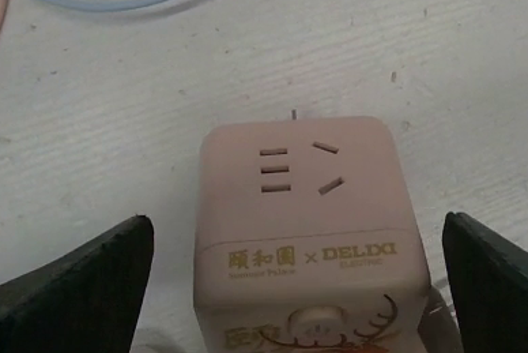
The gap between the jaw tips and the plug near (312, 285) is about 3 centimeters.
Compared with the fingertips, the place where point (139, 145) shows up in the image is higher.
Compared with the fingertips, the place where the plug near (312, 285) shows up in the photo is lower.
